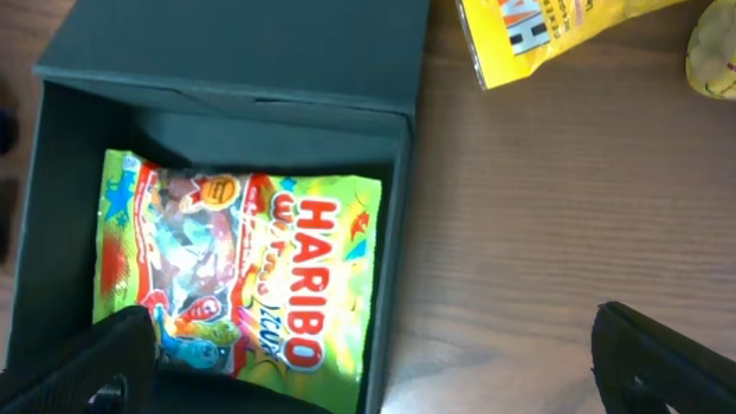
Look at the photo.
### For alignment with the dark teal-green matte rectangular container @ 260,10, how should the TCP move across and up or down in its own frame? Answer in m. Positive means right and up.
-0.059, 0.051

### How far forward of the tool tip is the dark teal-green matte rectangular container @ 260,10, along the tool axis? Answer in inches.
7.4

